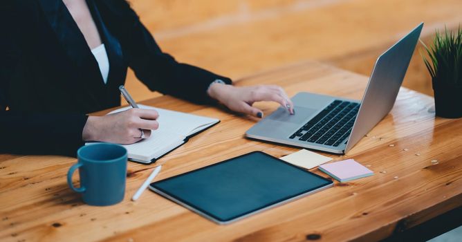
Question: So which is further, the laptop keyboard at [330, 124] or the black tablet at [239, 186]?
Answer: the laptop keyboard

Question: Which is at less depth: the surface at [400, 173] or the laptop at [341, 111]?
Answer: the surface at [400, 173]

Question: Work out how far the blue ceramic mug at [100, 173] is from the camera's viewpoint. Roughly is fine.
Answer: ~1.3 m

Question: From the viewpoint of this shot, is the open notebook at [166, 133] under 0.6 m away? (yes/no)
Answer: no

Question: the surface at [187, 158] further than 2.2 m from cam
(yes/no)
Answer: no

Question: Work out how much farther the surface at [43, 79] lies from the camera than the surface at [384, 189] does. Roughly is fine.
Answer: ~0.3 m

